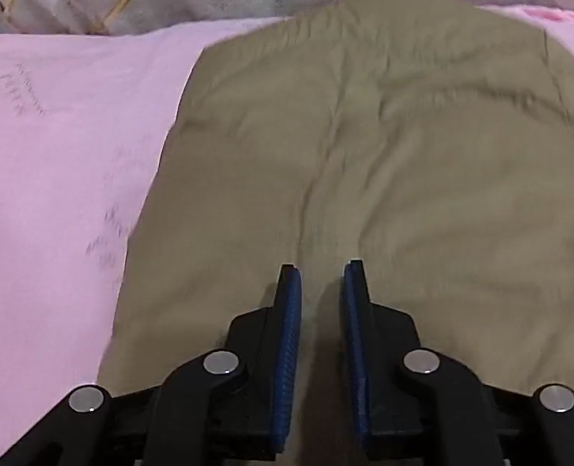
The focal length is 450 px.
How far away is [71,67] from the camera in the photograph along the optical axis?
0.36 m

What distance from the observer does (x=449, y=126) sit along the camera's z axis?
0.13 meters

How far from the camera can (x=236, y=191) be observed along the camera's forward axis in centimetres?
12.7

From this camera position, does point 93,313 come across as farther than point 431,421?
Yes

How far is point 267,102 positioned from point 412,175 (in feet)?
0.18

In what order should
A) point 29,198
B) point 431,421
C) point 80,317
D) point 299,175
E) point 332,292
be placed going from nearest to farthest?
point 431,421
point 332,292
point 299,175
point 80,317
point 29,198

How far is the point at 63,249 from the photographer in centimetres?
24.5

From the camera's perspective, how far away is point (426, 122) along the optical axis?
0.13 m

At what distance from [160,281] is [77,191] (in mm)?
194

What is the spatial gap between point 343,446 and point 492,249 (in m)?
0.06

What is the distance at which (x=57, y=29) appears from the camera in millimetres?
414

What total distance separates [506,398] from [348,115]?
100 millimetres

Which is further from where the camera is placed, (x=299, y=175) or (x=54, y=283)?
(x=54, y=283)

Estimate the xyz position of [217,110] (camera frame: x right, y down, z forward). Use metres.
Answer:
(-0.025, -0.042, 0.150)

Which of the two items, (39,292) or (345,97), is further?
(39,292)

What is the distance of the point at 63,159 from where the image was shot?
0.29m

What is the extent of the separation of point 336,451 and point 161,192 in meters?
0.09

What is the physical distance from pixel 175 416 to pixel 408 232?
7.5cm

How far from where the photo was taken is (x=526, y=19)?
345 mm

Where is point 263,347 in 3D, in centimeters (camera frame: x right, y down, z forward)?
(-0.5, 2.2, 8.5)

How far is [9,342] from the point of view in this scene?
0.667 feet

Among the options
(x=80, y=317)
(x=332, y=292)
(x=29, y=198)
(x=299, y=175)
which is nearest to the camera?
(x=332, y=292)

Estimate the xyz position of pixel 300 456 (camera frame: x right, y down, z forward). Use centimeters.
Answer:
(0.2, 4.8, 8.7)
